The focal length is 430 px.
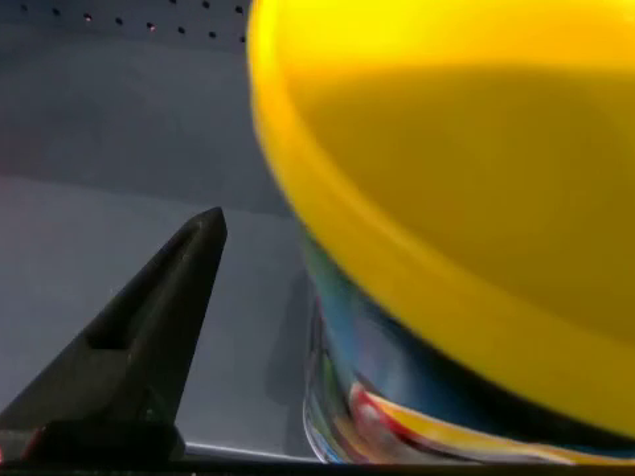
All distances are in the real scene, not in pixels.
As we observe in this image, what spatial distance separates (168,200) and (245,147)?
0.213 ft

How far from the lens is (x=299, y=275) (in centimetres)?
25.3

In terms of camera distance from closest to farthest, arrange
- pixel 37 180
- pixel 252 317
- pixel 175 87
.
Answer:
pixel 252 317 < pixel 37 180 < pixel 175 87

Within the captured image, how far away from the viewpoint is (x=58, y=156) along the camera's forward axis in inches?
11.71

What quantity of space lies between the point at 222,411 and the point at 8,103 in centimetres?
26.9

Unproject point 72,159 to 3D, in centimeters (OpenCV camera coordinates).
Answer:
(-15.8, -5.1, 29.6)

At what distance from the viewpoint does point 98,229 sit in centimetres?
26.6

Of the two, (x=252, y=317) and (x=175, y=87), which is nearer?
(x=252, y=317)

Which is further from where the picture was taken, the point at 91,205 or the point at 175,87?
the point at 175,87

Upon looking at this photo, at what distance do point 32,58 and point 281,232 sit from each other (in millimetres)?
249

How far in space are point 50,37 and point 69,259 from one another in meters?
0.219

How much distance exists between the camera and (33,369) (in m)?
0.218

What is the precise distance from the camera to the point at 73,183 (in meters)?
0.285

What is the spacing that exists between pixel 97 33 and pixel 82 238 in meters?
0.202

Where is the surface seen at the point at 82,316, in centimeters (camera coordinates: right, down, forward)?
(-12.0, 4.1, 23.4)

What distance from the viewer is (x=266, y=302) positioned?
0.243m

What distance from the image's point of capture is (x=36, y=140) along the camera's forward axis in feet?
0.997

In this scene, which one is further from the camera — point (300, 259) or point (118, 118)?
point (118, 118)

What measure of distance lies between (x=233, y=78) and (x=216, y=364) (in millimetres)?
229

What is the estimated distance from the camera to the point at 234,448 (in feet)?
0.658

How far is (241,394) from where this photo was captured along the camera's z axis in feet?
0.703

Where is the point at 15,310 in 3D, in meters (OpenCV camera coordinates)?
(-0.153, 0.037, 0.236)

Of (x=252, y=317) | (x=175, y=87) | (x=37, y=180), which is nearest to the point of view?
(x=252, y=317)
